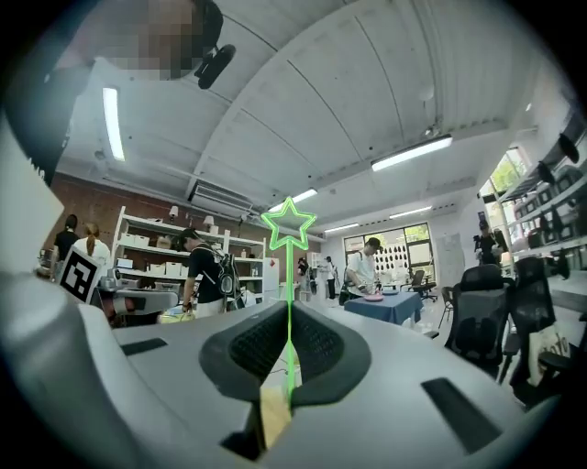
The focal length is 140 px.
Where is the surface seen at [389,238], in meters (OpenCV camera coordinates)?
(4.034, 0.270, 5.141)

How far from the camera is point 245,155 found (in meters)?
2.063

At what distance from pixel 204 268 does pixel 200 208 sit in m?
2.534

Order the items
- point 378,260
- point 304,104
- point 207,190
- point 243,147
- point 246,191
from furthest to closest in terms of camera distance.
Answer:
point 378,260 > point 246,191 > point 207,190 > point 243,147 > point 304,104

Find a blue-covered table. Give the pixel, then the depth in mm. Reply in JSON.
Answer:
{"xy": [385, 307], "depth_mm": 1172}

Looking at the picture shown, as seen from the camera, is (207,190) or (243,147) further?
(207,190)

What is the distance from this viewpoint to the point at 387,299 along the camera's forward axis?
4.646ft

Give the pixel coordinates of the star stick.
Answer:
(290, 275)

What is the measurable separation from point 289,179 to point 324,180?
711mm

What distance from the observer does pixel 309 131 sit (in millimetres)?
1670

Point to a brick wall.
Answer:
(129,204)

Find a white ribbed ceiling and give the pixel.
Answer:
(367, 83)

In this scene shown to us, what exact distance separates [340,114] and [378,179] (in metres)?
1.802

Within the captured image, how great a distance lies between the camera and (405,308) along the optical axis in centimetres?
126.4

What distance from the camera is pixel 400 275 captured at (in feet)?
15.169

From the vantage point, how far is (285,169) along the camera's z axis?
246.6 cm

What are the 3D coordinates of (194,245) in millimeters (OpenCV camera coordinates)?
(-1071, 140, 1329)

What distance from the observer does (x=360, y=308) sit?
4.711ft

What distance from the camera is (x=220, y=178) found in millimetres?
2582

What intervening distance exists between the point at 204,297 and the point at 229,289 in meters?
0.297

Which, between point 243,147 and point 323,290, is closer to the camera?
point 243,147
